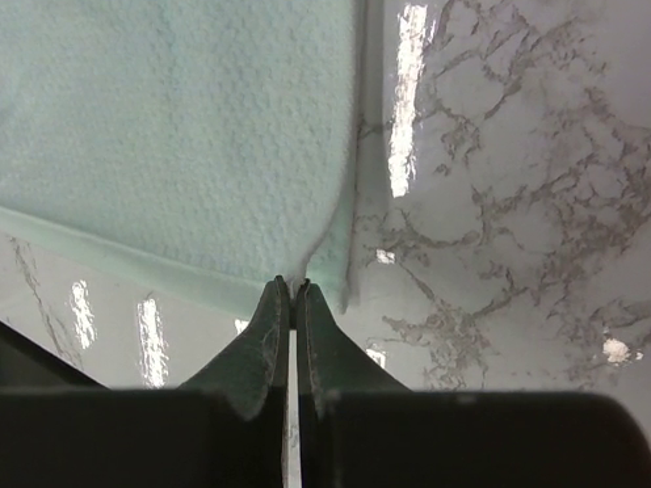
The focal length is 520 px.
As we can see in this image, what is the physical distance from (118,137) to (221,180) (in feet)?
0.170

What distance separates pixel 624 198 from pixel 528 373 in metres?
0.058

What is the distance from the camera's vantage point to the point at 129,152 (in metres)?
0.194

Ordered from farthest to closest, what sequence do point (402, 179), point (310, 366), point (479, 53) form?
point (402, 179) → point (479, 53) → point (310, 366)

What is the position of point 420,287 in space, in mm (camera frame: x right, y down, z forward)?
(30, 14, 163)

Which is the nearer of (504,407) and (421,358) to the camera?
(504,407)

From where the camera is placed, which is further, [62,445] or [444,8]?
[444,8]

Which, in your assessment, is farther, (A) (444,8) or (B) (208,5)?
(B) (208,5)

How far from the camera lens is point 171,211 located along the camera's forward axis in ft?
0.631

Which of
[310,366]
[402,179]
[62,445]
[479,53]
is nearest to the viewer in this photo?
[62,445]

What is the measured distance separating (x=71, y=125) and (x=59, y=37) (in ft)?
0.113

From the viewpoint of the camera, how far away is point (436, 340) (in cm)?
16.6

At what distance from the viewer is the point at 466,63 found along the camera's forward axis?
13.2 cm

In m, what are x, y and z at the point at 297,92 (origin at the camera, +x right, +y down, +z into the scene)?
(-0.009, -0.046, 0.154)

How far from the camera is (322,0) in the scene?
0.141 metres

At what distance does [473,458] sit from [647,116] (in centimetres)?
11.4

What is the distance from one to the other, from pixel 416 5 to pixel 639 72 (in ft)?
0.180

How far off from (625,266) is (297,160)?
9.4cm

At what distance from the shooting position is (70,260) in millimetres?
262

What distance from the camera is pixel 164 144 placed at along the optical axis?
0.184 meters

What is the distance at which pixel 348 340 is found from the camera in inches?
3.94

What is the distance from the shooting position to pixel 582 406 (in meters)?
0.034

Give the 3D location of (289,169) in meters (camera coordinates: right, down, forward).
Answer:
(-0.012, -0.024, 0.163)
